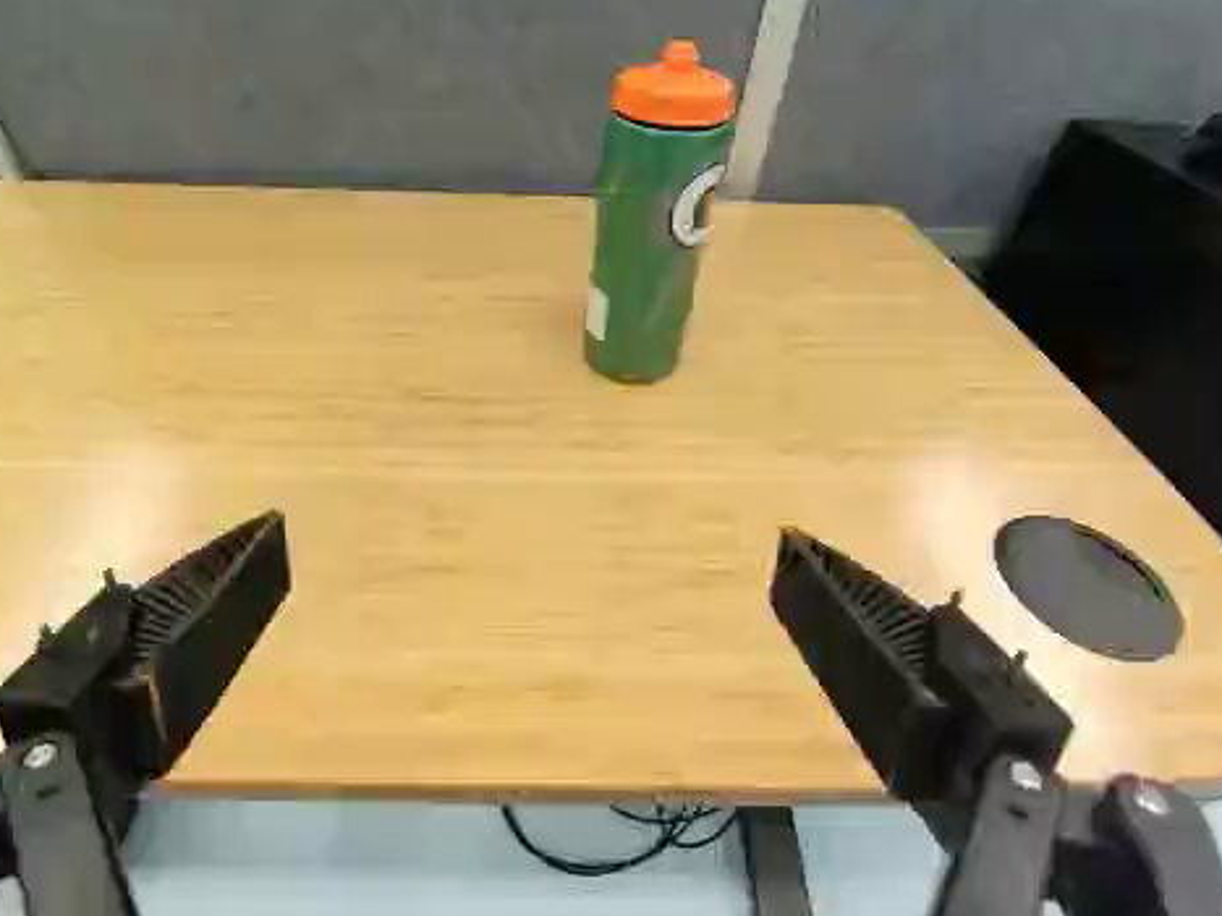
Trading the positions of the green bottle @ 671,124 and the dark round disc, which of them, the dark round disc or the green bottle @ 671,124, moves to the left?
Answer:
The dark round disc
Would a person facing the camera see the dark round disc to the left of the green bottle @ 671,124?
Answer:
Yes
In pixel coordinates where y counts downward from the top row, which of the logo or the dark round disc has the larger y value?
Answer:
The dark round disc
